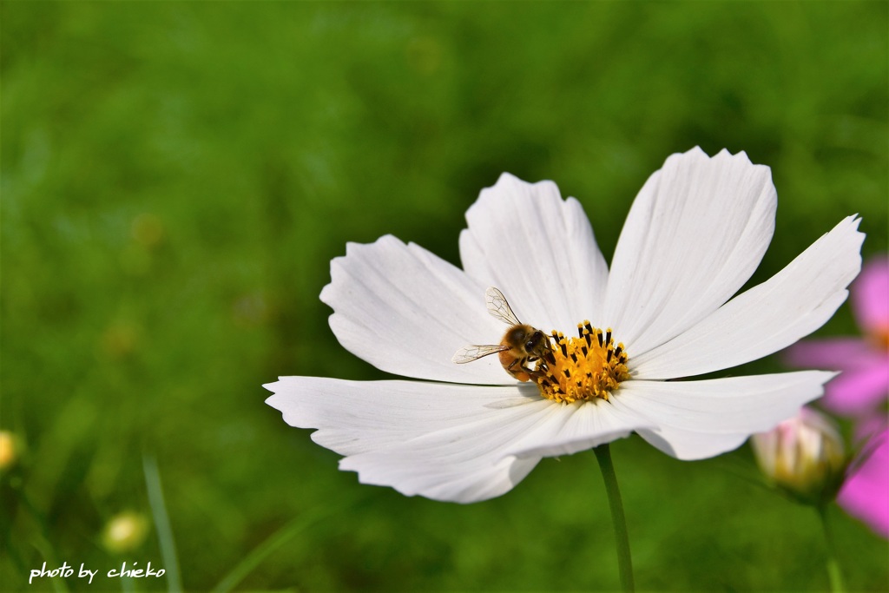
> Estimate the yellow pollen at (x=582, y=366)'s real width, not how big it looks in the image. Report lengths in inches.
About 0.5 inches across.
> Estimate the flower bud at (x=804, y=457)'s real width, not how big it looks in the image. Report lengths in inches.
About 0.4 inches across.
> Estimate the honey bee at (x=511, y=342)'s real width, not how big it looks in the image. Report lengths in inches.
About 0.4 inches across.
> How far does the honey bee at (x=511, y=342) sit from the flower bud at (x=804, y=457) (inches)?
1.6 inches
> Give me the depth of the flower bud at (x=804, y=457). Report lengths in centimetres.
I'd say 17.4 centimetres.
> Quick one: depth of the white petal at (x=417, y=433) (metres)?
About 0.165 metres.
